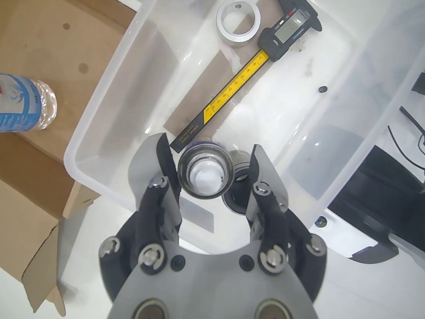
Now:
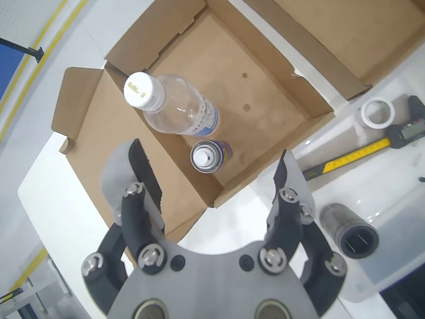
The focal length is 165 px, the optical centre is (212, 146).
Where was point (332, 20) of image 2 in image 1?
out of view
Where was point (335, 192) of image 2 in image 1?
[228, 138]
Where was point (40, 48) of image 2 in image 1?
out of view
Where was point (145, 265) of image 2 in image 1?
on the gripper
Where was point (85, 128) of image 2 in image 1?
out of view
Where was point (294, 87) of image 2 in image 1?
[119, 17]
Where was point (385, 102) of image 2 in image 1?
[245, 3]
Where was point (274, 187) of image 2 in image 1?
[158, 159]
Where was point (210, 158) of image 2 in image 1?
out of view
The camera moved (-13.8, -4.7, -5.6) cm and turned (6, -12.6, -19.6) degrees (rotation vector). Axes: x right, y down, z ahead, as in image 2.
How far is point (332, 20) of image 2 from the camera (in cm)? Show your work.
Same point in image 1: out of view, so can't triangulate
Depth by eye ≈ 25.3 cm
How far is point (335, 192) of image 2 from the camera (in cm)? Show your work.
Same point in image 1: (228, 138)
Lens distortion: too large to triangulate
Depth by eye ≈ 26.0 cm
